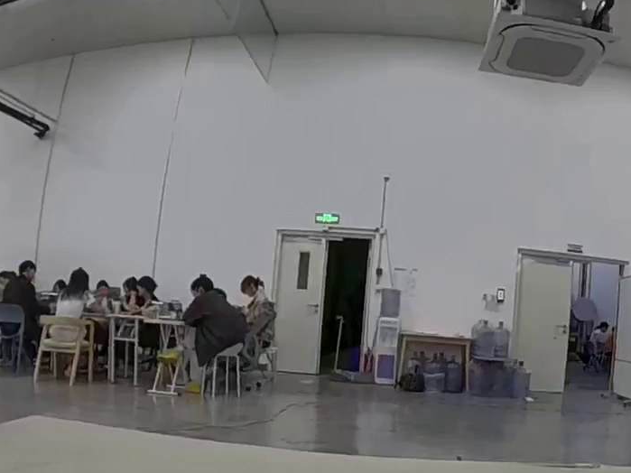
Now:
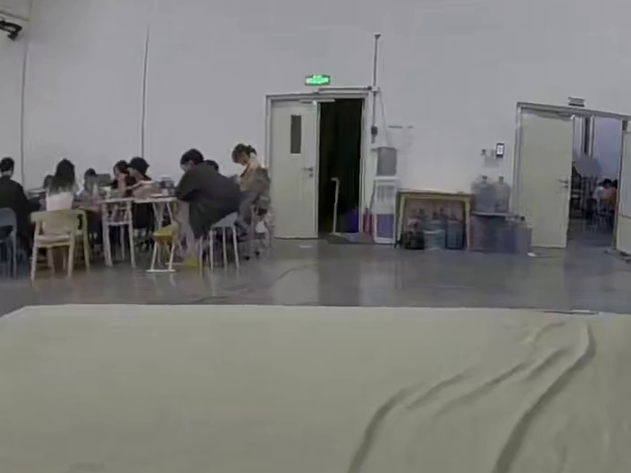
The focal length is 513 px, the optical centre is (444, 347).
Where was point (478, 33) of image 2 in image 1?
[482, 180]
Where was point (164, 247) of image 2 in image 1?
[168, 369]
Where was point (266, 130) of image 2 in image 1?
[275, 264]
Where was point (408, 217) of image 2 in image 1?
[409, 359]
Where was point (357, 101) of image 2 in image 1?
[364, 242]
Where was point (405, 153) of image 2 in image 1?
[408, 295]
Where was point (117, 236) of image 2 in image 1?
[122, 352]
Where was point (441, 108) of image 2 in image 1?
[445, 253]
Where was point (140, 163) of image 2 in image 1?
[149, 283]
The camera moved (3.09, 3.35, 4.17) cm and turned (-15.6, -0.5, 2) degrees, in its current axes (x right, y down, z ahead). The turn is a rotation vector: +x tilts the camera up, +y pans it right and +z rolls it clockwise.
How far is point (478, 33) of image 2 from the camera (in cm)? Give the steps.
In image 1: (482, 180)
Lens distortion: too large to triangulate
Depth ≈ 644.4 cm
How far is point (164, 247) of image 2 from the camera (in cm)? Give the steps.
In image 1: (168, 369)
Lens distortion: too large to triangulate
Depth ≈ 476.7 cm
